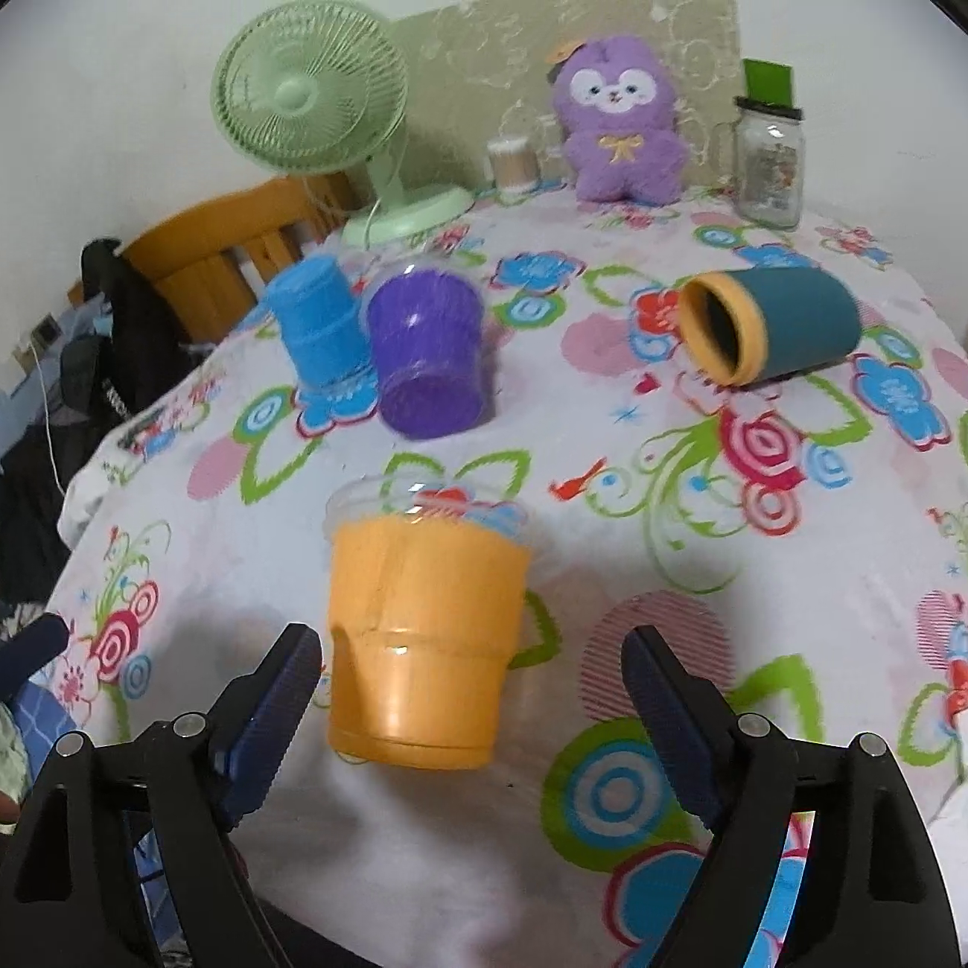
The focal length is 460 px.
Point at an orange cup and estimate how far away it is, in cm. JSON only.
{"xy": [422, 634], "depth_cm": 11.8}
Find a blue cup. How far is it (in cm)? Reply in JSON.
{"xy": [322, 328], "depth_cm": 26.0}
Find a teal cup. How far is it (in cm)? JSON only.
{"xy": [768, 325], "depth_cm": 17.4}
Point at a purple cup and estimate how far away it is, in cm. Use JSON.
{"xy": [430, 354], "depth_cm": 20.4}
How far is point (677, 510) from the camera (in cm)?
18.4
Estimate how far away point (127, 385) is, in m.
0.721
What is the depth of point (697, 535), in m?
0.175
